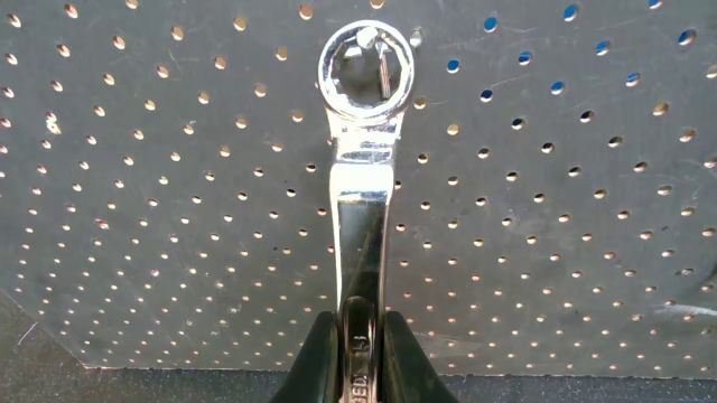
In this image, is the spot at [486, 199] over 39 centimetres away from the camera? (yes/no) No
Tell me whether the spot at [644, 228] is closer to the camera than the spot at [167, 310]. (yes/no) Yes
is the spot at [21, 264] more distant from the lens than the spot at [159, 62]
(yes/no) Yes
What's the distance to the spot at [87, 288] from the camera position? 25 centimetres
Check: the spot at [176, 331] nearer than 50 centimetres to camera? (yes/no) Yes
